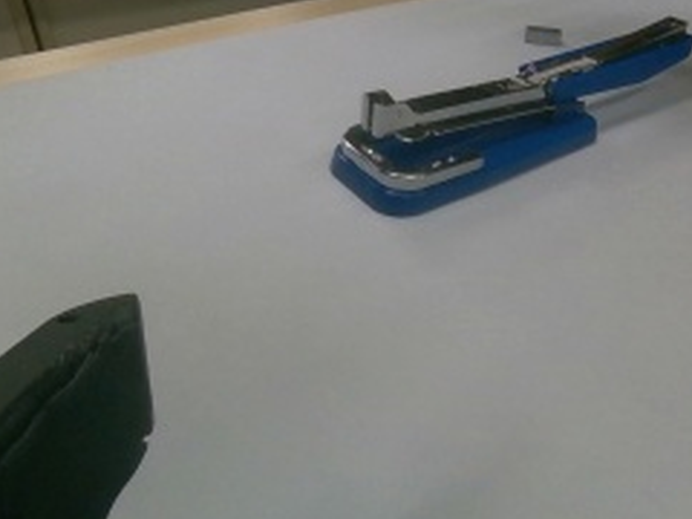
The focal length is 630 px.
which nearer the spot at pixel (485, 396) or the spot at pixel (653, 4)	The spot at pixel (485, 396).
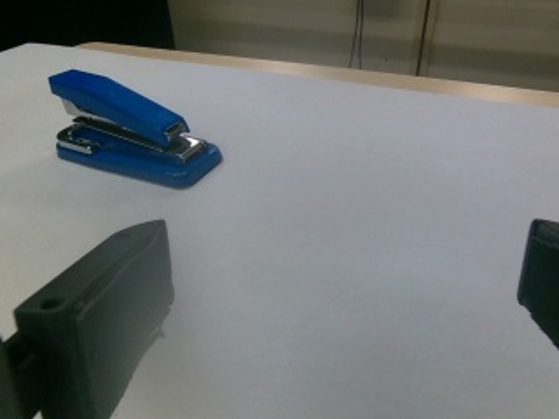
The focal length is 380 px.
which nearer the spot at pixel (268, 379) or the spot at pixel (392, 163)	The spot at pixel (268, 379).
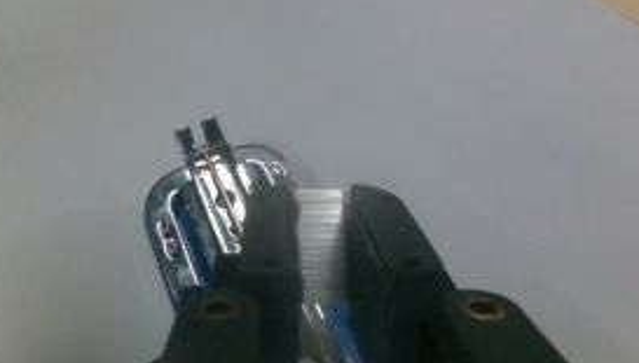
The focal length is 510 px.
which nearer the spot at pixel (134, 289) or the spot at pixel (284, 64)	The spot at pixel (134, 289).
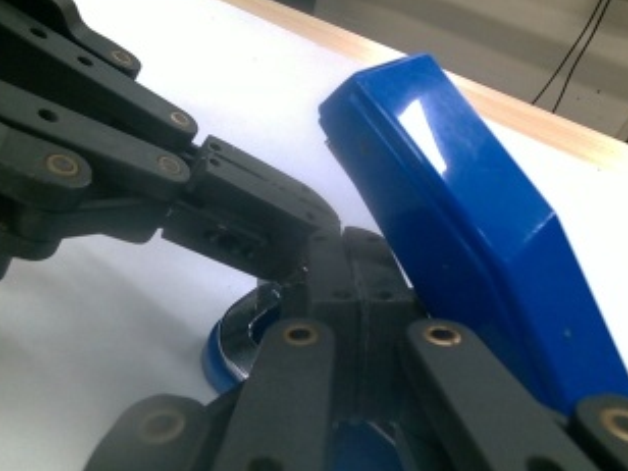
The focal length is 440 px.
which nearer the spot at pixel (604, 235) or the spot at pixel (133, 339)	The spot at pixel (133, 339).
